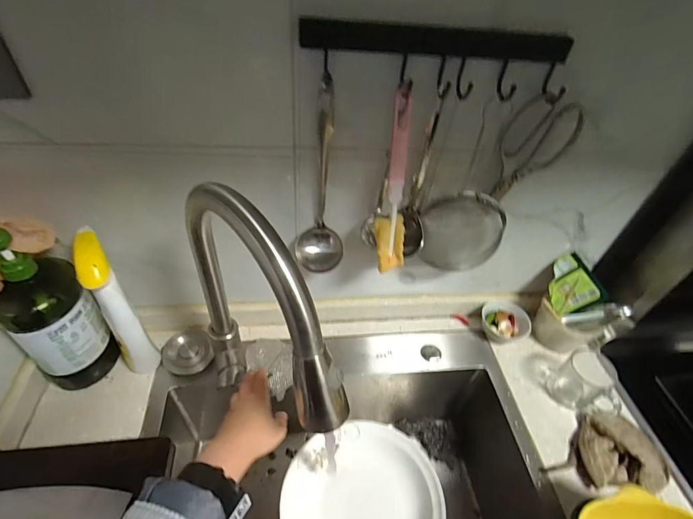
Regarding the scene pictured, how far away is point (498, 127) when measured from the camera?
471 millimetres

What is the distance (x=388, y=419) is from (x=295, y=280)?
549 mm

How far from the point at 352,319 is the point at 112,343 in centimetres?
39.3

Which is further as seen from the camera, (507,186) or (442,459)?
(442,459)

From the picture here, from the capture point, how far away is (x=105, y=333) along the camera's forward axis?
561mm

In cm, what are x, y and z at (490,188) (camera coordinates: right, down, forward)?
(20.3, -9.8, 53.4)

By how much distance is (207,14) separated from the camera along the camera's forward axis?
0.64 meters

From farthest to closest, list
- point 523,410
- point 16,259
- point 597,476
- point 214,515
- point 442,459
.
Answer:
point 442,459 → point 523,410 → point 597,476 → point 16,259 → point 214,515

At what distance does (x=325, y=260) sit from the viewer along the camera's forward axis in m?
0.56

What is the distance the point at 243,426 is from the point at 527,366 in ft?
1.69

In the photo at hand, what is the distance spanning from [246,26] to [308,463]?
2.316 feet

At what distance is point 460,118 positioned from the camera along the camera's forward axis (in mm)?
462

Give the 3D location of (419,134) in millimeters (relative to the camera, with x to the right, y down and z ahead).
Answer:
(90, -152, 472)

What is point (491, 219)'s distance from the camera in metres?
0.56

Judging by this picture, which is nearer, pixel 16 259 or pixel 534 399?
pixel 16 259

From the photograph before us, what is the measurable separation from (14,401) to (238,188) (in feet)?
1.40

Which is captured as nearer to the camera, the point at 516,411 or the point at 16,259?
the point at 16,259

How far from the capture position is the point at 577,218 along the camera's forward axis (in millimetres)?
620

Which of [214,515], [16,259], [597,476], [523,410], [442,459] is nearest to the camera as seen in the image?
[214,515]

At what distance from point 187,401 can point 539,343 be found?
2.270 feet

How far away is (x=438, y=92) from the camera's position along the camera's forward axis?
44.0 centimetres

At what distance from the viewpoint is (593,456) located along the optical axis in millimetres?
543

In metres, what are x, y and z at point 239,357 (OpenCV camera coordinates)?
(-0.162, 0.149, 0.571)
